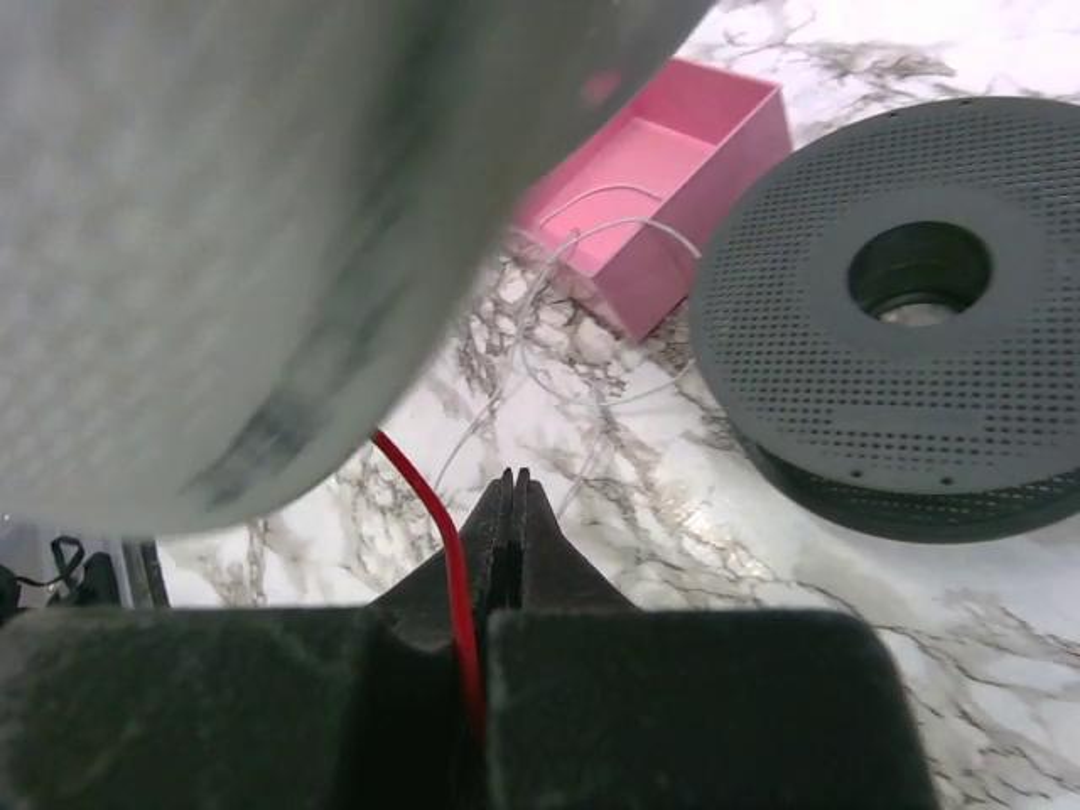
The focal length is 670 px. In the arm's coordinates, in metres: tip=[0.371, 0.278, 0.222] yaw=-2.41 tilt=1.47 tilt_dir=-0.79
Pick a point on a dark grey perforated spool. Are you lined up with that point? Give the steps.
Dark grey perforated spool: at (935, 431)
Where the gripper would land, going straight down: (727, 672)
Offset right in the image ≈ 0.105 m
Offset up in the image ≈ 0.062 m
Image right, in the arm's axes = (cos(yaw), sin(yaw)) = (cos(-2.41), sin(-2.41)) = (-0.744, -0.668)
Image up, in the arm's axes = (-sin(yaw), cos(yaw)) = (0.668, -0.744)
Move = offset right × image right + offset up × image up = 0.105 × (-0.744, -0.668) + 0.062 × (0.668, -0.744) = (-0.037, -0.116) m
New position = tip + move = (0.371, 0.278) + (-0.037, -0.116) = (0.334, 0.162) m
Length of the move = √((-0.037)² + (-0.116)²) = 0.122 m
Lined up (within 0.02 m)? 0.122 ≥ 0.02, so no
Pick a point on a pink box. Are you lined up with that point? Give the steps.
Pink box: at (702, 130)
Where the gripper would land, going straight down: (727, 672)
Offset right in the image ≈ 0.046 m (measured in the arm's xy plane; from this camera angle, the point appears left of the landing spot)
Offset up in the image ≈ 0.344 m
Image right, in the arm's axes = (cos(yaw), sin(yaw)) = (cos(-2.41), sin(-2.41)) = (-0.744, -0.668)
Image up, in the arm's axes = (-sin(yaw), cos(yaw)) = (0.668, -0.744)
Move = offset right × image right + offset up × image up = 0.046 × (-0.744, -0.668) + 0.344 × (0.668, -0.744) = (0.196, -0.287) m
New position = tip + move = (0.371, 0.278) + (0.196, -0.287) = (0.567, -0.009) m
Length of the move = √(0.196² + (-0.287)²) = 0.348 m
Lined up (within 0.02 m)? 0.348 ≥ 0.02, so no
